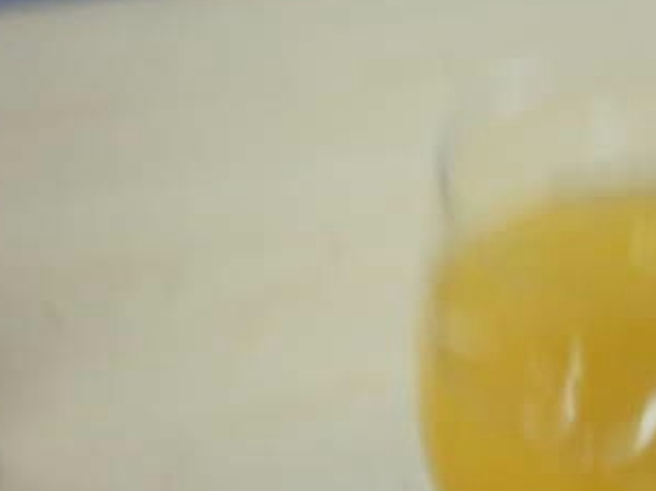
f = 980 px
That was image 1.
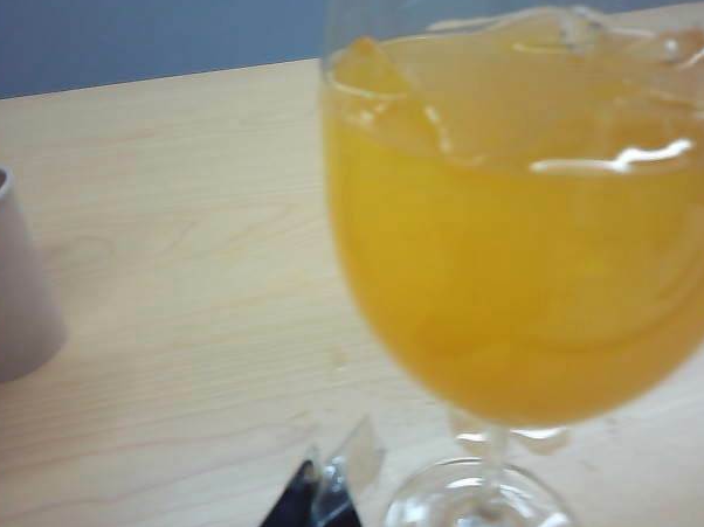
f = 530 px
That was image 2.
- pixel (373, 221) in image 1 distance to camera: 46.9 cm
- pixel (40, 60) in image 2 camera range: 64.6 cm
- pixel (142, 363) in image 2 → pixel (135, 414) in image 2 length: 3.3 cm
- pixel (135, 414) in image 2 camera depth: 25.5 cm
